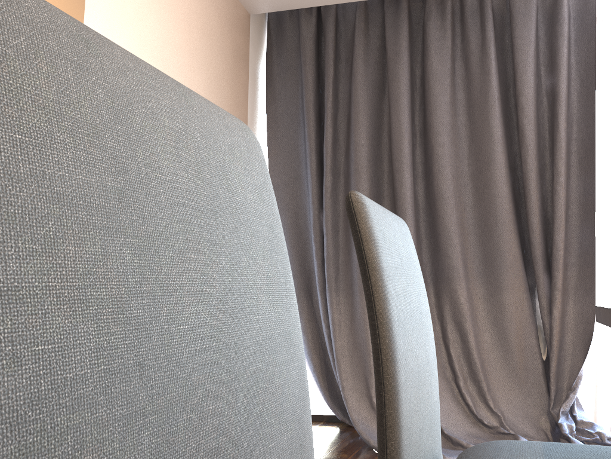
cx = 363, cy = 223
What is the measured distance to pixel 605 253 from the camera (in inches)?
120

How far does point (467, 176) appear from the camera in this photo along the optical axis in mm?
3137

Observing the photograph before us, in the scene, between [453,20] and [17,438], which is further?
[453,20]

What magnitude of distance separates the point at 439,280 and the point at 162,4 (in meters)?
1.99

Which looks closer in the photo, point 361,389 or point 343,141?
point 361,389

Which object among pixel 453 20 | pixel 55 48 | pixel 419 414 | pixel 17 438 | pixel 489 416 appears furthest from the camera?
pixel 453 20

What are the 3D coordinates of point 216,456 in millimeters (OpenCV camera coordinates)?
(-92, 145, 330)

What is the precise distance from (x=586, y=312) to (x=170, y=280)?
2.94 metres

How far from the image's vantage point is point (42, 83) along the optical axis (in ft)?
0.87

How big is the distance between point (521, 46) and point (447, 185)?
918 millimetres

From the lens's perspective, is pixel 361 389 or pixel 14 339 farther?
pixel 361 389

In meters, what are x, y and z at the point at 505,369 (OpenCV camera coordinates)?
(0.79, 0.81, 2.94)

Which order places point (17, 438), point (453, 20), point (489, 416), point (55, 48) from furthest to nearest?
point (453, 20), point (489, 416), point (55, 48), point (17, 438)

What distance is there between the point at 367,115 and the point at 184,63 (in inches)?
45.0

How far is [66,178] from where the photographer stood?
262 mm

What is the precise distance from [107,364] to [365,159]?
2925 mm

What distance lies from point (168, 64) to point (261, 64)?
1110 mm

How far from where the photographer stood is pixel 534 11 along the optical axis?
10.1 feet

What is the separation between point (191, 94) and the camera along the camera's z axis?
1.39ft

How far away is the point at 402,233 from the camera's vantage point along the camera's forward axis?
1064mm

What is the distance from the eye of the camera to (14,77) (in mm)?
251

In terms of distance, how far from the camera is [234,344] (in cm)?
37

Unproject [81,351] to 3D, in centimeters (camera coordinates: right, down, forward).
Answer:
(-13, 6, 25)
